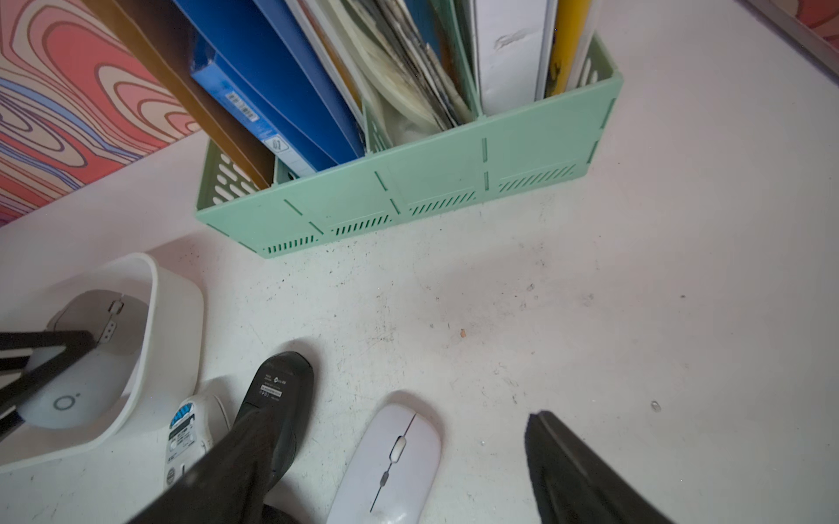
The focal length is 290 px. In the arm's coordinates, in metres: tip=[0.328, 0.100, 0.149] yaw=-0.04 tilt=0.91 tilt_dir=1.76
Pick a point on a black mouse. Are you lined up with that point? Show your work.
Black mouse: at (281, 390)
Where the gripper would land, going straight down: (459, 413)
Offset right in the picture ≈ -0.140 m
Offset up in the picture ≈ 0.015 m
Picture right, in the arm's axes = (cos(yaw), sin(yaw)) = (cos(-0.04), sin(-0.04)) = (0.999, -0.040)
Picture up, in the arm's axes = (-sin(yaw), cos(yaw)) = (0.040, 0.999)
Move = offset right × picture right + offset up × picture up = -0.140 × (0.999, -0.040) + 0.015 × (0.040, 0.999) = (-0.139, 0.021) m
New position = tip + move = (0.328, 0.100) + (-0.139, 0.021) = (0.189, 0.121) m
Length of the move = √((-0.139)² + 0.021²) = 0.141 m
Lined up (within 0.02 m)? 0.141 ≥ 0.02, so no
